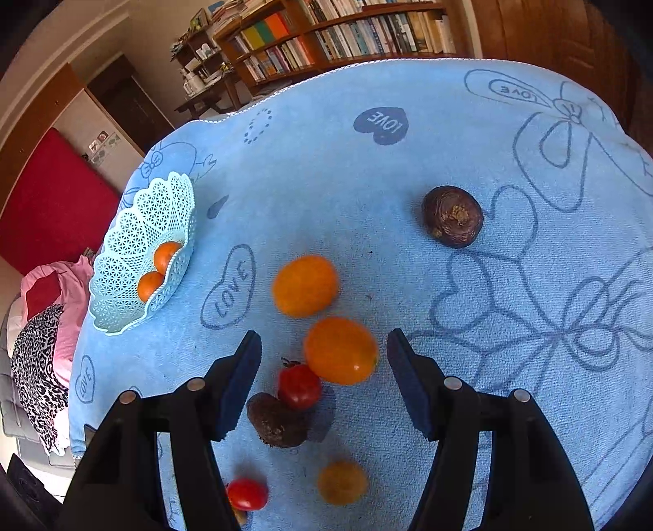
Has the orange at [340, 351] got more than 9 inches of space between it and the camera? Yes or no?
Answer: No
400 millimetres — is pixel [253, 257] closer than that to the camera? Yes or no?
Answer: Yes
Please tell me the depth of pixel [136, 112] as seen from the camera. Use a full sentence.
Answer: The depth of pixel [136, 112] is 332.1 centimetres.
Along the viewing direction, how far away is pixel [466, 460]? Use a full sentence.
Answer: Seen from the camera, pixel [466, 460] lies at a depth of 4.1 centimetres.
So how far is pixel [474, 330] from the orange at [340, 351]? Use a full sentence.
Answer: The real-world distance between pixel [474, 330] and the orange at [340, 351] is approximately 7.8 centimetres.
